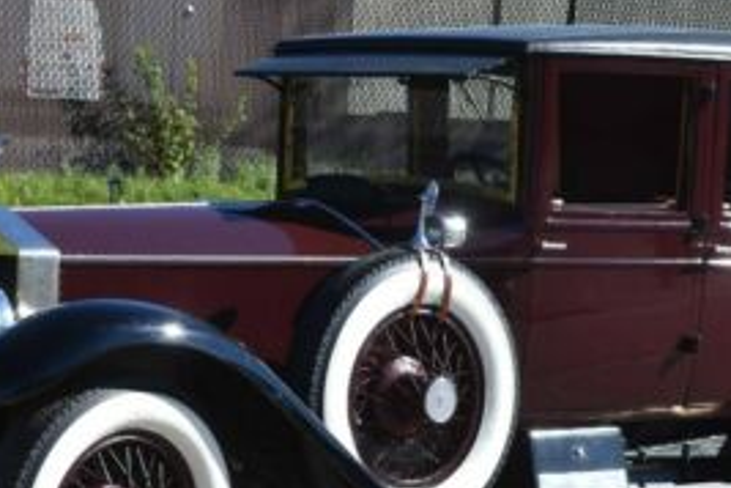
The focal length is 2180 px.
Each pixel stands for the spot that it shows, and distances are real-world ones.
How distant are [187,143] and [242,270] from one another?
913 cm

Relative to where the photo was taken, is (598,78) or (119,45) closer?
(598,78)

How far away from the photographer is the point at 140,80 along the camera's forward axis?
16.3 meters

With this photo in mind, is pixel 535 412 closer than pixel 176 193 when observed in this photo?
Yes

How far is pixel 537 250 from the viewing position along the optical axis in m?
7.51

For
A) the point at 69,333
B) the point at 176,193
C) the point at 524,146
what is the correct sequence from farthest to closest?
the point at 176,193 → the point at 524,146 → the point at 69,333

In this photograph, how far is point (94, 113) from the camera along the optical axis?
1614cm

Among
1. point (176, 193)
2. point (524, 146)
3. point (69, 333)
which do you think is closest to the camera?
point (69, 333)

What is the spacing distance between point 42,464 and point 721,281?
285 cm

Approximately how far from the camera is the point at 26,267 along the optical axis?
22.2 feet

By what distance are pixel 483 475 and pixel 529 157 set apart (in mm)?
1125

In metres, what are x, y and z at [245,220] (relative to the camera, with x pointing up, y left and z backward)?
(0.08, 0.41, -7.39)

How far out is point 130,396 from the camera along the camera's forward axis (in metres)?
6.39

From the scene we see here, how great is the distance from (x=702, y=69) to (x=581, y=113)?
0.55 metres

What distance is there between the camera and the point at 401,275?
6.99 meters

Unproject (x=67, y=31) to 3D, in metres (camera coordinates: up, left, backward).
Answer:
(1.57, 2.21, -16.20)

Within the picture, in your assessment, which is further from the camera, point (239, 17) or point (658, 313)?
point (239, 17)

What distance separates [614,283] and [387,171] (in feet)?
3.00

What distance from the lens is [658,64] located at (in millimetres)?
7781

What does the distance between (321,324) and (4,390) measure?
3.87 ft

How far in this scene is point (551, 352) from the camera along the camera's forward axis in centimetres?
755

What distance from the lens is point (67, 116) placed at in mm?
16053

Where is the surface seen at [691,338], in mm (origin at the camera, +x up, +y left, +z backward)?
(-342, -1180, -7882)
